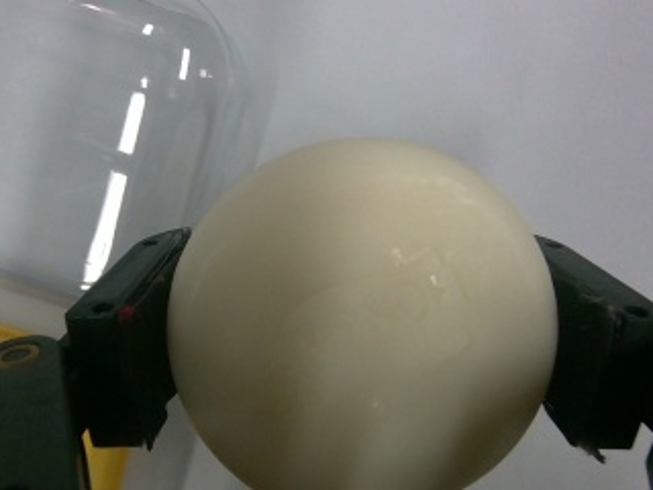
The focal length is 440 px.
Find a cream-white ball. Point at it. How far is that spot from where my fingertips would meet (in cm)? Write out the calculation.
Where the fingertips would meet: at (341, 274), depth ≈ 11.4 cm
Cream-white ball: at (362, 307), depth ≈ 6.6 cm
Forward = object depth - fingertip depth = 6.6 - 11.4 = -4.8 cm
Right of the fingertips ≈ -0.1 cm
Down from the fingertips ≈ 0.2 cm
Straight-line distance = sqrt(forward^2 + right^2 + down^2) = sqrt((-4.8)^2 + (-0.1)^2 + 0.2^2) = 4.8 cm
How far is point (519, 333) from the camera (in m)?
0.069
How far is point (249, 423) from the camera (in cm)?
7.0
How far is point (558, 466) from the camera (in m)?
0.149
